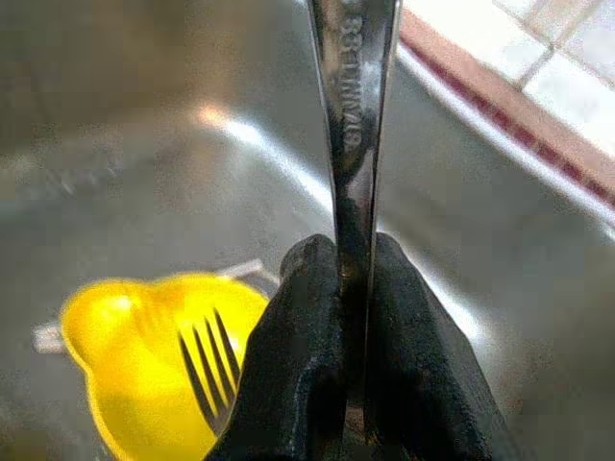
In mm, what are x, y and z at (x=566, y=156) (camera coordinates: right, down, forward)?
(181, -48, 268)

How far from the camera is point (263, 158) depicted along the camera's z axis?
0.359m

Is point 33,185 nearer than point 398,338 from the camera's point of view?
No

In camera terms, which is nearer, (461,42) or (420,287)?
(420,287)

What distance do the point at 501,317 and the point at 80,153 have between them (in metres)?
0.343

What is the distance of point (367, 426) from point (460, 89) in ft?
0.860

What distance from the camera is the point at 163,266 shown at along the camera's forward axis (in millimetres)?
278

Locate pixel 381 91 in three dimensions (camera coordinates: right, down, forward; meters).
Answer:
(0.012, -0.021, 0.061)

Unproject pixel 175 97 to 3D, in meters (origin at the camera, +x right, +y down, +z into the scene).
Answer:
(-0.113, -0.109, 0.329)

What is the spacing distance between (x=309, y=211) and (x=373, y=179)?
287 millimetres

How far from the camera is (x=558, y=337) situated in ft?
0.851

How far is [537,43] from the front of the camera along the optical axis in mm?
287

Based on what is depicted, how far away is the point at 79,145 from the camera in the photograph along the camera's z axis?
0.946 feet

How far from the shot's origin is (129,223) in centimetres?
29.0

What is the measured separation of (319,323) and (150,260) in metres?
0.242

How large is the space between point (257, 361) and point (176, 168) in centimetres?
29.9

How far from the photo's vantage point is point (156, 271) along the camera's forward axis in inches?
10.76

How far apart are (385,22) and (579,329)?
27.1cm

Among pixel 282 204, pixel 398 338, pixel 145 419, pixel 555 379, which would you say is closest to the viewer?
pixel 398 338

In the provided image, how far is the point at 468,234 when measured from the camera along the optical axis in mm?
290

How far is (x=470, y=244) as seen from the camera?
29.2 cm

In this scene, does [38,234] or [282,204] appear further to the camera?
[282,204]

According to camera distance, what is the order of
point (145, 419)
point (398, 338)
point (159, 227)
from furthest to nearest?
point (159, 227)
point (145, 419)
point (398, 338)
